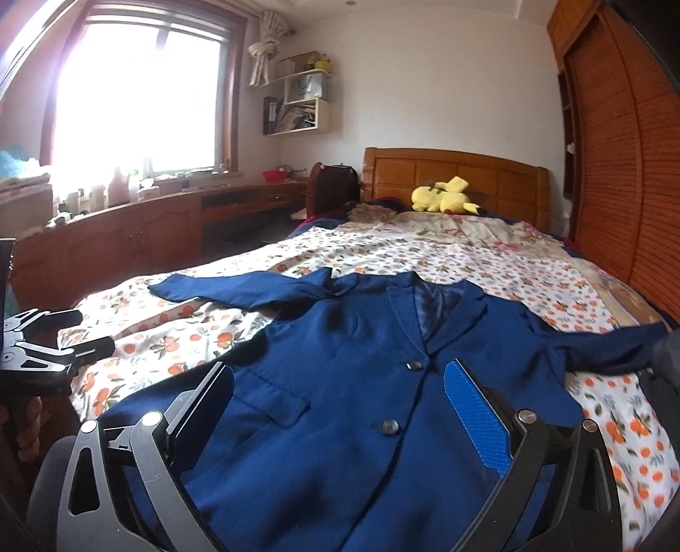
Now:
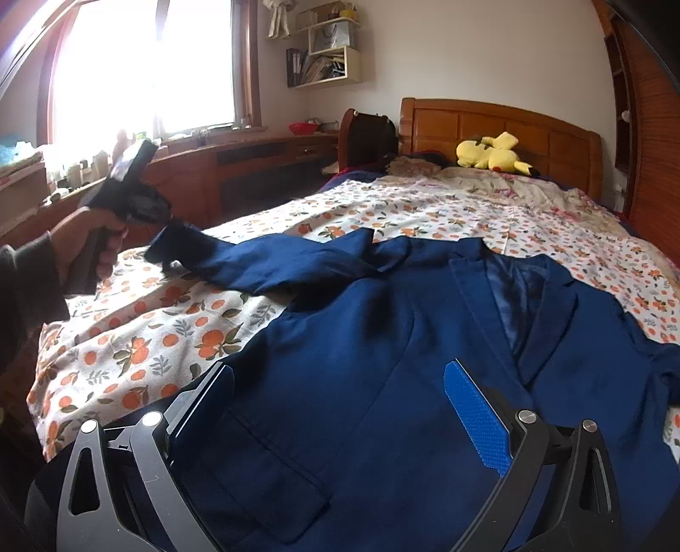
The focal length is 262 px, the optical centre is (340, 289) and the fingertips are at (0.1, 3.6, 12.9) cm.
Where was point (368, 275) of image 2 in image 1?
[328, 297]
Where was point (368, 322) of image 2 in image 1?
[327, 324]
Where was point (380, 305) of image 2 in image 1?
[335, 314]
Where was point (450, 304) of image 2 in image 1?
[383, 313]
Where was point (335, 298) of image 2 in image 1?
[307, 311]
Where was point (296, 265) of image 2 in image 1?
[279, 291]
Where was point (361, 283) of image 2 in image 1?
[323, 302]
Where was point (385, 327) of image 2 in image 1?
[338, 326]
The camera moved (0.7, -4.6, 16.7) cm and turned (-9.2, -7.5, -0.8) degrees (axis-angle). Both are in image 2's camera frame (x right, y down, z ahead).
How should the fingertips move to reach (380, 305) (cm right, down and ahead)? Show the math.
Match in image 1: (335, 314)
Lens distortion: small
With the camera's turn undone = (335, 314) rotated by (9.2, 7.5, 0.8) degrees = (369, 272)
Parallax in y = 272 - 305 = -33 px
Pixels from centre = 272 - 289 = -17 px
Depth = (focal length × move down - pixels from centre × move ahead) / parallax = (262 × (-4.6) - (-17) × 16.7) / (-33) = (-1205.2 - (-283.9)) / (-33) = -921.3 / (-33) = 27.9 cm
Right of the camera = (x - centre x) × depth / focal length = (380 - 340) × 27.9 / 262 = 4.3 cm
Down from the camera = (y - centre y) × depth / focal length = (305 - 289) × 27.9 / 262 = 1.7 cm
Offset = (right, down, depth) - fingertips = (4.3, 1.7, 27.9) - (0.1, 3.6, 12.9) = (4.2, -1.9, 15.0) cm
Between the fingers? no
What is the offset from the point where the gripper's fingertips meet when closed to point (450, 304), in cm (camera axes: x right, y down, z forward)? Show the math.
Match in image 1: (383, 313)
Lens distortion: too large to triangulate
Depth ≈ 30.3 cm
Right of the camera ≈ 13.5 cm
Down from the camera ≈ 1.9 cm
Offset = (right, down, depth) - fingertips = (13.5, 1.9, 30.3) - (0.1, 3.6, 12.9) = (13.4, -1.7, 17.4) cm
Between the fingers? no
